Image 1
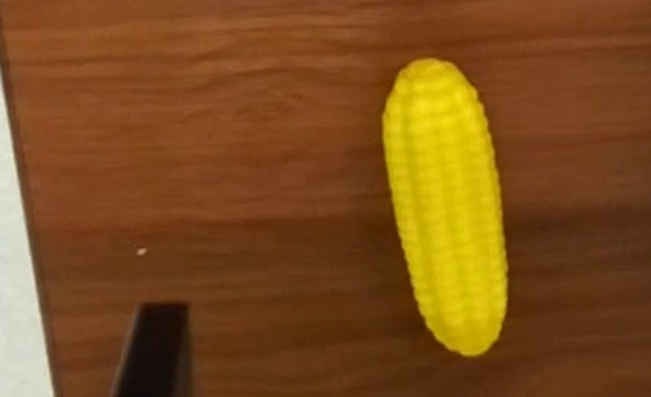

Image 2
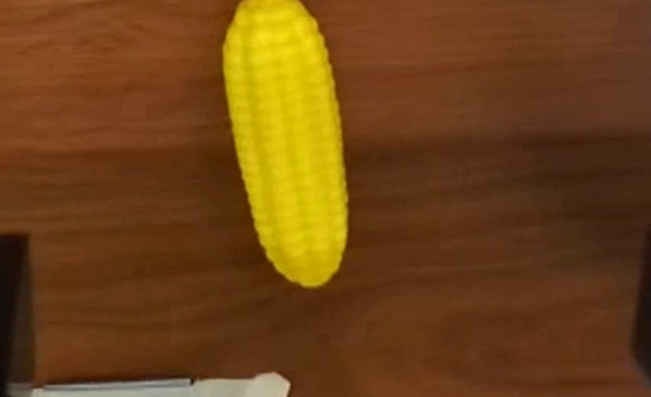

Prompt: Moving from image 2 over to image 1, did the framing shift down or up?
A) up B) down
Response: A

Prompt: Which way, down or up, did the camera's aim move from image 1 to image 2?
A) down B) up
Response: A

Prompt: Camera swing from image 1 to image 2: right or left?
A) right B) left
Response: A

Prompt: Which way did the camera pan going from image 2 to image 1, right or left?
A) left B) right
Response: A

